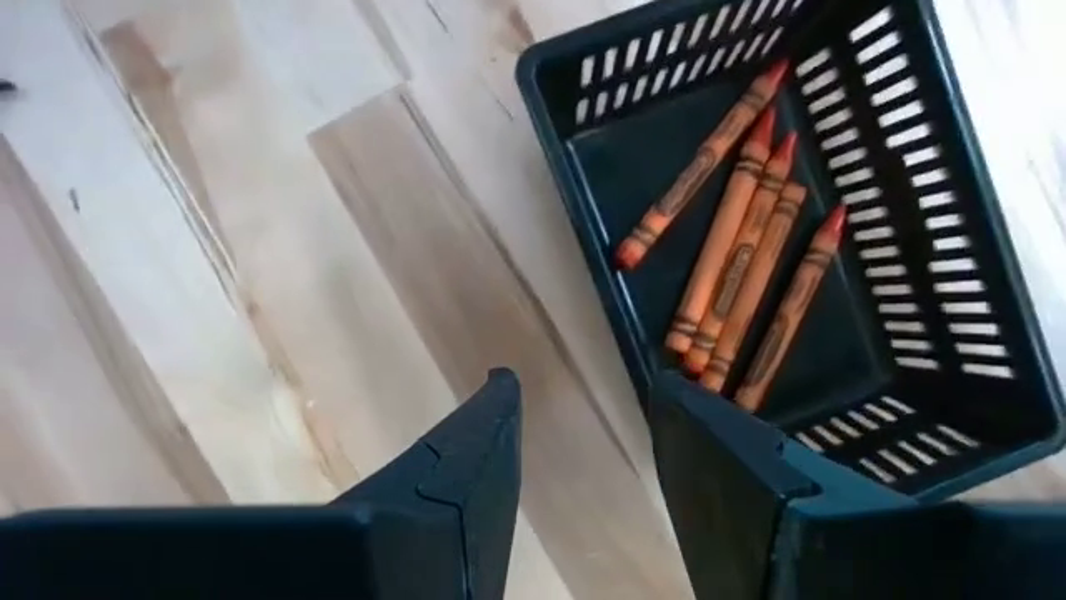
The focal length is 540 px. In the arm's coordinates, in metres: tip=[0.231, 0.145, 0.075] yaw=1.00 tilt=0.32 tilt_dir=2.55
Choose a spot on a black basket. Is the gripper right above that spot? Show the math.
Black basket: at (583, 67)
Going straight down, the gripper lands at: (570, 341)
Offset right in the picture ≈ 0.002 m
Offset up in the picture ≈ 0.082 m
Picture right, in the arm's axes = (cos(yaw), sin(yaw)) = (cos(1.00), sin(1.00)) = (0.540, 0.841)
Picture up, in the arm's axes = (-sin(yaw), cos(yaw)) = (-0.841, 0.540)
Move = offset right * picture right + offset up * picture up = 0.002 * (0.540, 0.841) + 0.082 * (-0.841, 0.540) = (-0.068, 0.046) m
Target = tip + move = (0.231, 0.145) + (-0.068, 0.046) = (0.163, 0.191) m
Distance to move = sqrt((-0.068)^2 + 0.046^2) = 0.082 m
Lined up (within 0.02 m)? 0.082 >= 0.02, so no
